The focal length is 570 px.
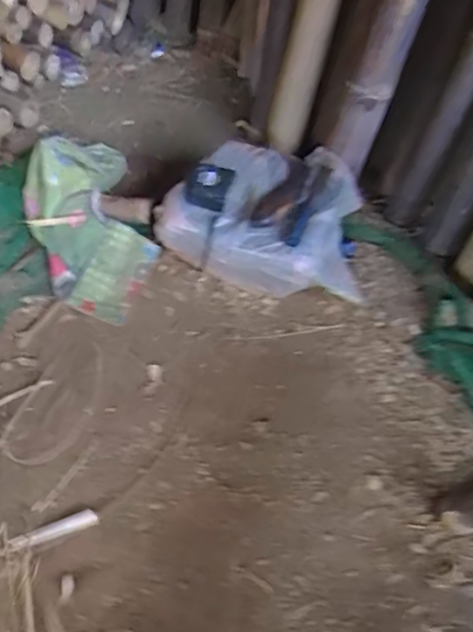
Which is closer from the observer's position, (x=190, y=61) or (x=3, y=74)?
(x=3, y=74)

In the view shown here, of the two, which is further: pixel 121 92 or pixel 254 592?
pixel 121 92

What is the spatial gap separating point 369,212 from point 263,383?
483mm

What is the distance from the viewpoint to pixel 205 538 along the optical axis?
2.659ft

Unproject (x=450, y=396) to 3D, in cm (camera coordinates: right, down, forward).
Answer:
(36.5, 13.9, 100.9)

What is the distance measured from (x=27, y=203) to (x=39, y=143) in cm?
10.7

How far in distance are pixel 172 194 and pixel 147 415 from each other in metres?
0.404

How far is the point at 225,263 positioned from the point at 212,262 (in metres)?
0.026

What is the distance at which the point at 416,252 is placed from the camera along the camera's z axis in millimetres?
1182

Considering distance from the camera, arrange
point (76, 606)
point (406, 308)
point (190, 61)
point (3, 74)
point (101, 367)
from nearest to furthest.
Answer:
point (76, 606)
point (101, 367)
point (406, 308)
point (3, 74)
point (190, 61)

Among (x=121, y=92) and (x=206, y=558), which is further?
(x=121, y=92)

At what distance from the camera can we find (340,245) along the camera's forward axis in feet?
3.752

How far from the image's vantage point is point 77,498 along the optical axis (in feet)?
2.656

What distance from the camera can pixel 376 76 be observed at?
1.023m

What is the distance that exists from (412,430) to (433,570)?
220 millimetres

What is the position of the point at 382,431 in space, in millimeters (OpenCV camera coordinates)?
(236, 189, 945)

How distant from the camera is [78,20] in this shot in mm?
1404

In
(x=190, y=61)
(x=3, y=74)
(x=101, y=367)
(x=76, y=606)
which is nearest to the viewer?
(x=76, y=606)

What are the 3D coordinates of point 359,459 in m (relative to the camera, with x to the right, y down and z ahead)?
(0.192, 0.226, 0.906)

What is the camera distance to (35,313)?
1.008m

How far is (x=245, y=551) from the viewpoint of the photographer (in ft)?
2.651

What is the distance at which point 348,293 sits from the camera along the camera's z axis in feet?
3.573

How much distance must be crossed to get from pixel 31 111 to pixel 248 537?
1.024 meters
